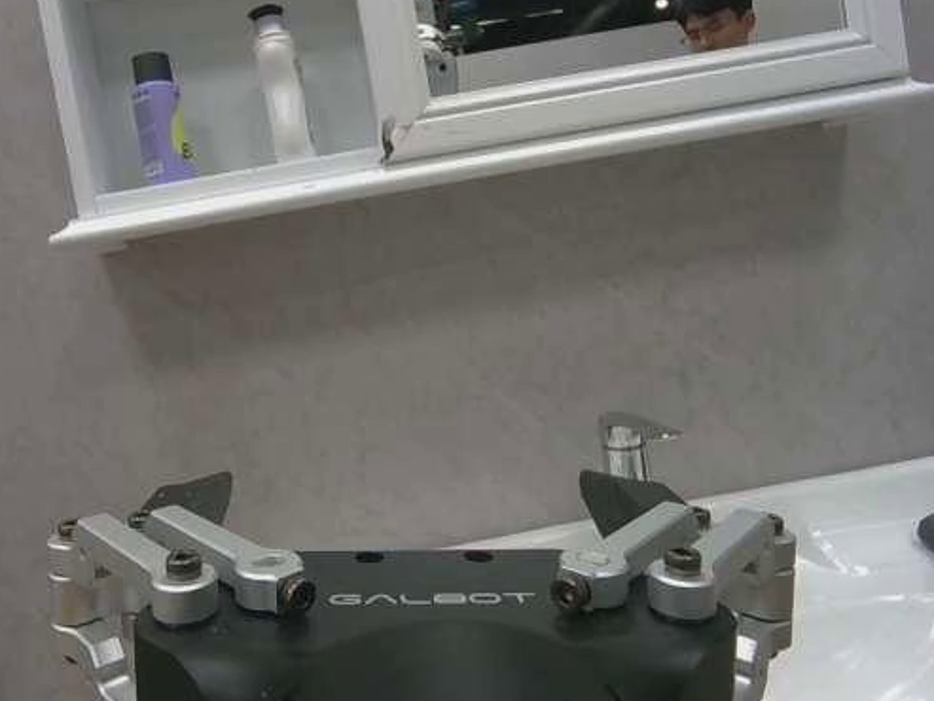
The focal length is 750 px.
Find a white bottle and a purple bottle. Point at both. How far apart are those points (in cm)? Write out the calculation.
White bottle: at (275, 44), depth ≈ 66.7 cm
Purple bottle: at (165, 148), depth ≈ 66.3 cm
Offset across the image ≈ 13.5 cm
Depth offset = 66.7 - 66.3 = 0.4 cm
Total distance = sqrt(offset across the image^2 + depth offset^2) = sqrt(13.5^2 + 0.4^2) = 13.5 cm
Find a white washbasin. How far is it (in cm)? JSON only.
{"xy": [872, 683], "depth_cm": 63.3}
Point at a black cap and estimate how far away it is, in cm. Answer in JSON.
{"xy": [152, 67], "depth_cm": 66.1}
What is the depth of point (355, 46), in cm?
75.1
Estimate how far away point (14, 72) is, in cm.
74.4
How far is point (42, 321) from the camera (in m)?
0.76
